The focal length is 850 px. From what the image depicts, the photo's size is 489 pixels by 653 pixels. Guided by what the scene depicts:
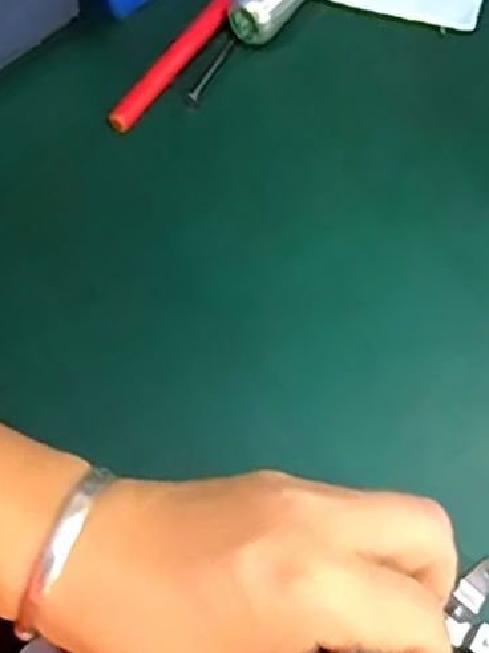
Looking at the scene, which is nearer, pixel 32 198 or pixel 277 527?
pixel 277 527

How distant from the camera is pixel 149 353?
12.80 inches

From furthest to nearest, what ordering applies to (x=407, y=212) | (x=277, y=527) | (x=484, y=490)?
(x=407, y=212), (x=484, y=490), (x=277, y=527)

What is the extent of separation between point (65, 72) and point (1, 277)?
0.10m

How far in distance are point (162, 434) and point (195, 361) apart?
0.03 meters

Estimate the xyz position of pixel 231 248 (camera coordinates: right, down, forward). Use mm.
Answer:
(-5, -30, 335)

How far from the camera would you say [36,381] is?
0.32 metres

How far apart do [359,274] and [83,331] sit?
109 mm

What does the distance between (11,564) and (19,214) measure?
0.542ft

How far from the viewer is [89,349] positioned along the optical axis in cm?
32.6

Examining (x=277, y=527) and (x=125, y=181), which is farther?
(x=125, y=181)

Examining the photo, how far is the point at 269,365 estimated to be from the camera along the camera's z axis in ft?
1.07

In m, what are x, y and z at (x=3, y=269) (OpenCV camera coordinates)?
(-0.098, -0.023, 0.341)

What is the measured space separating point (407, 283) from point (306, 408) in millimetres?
62

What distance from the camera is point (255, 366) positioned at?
1.069 ft

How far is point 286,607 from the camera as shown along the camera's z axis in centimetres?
21.7

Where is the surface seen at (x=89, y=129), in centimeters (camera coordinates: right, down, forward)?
(-6.5, -8.1, 35.9)

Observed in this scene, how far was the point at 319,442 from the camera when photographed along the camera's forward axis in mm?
321

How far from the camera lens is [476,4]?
0.39 m

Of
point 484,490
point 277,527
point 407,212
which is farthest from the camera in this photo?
point 407,212

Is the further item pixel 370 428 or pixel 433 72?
pixel 433 72

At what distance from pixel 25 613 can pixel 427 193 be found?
0.725 feet

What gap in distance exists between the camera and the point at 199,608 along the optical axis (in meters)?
0.22
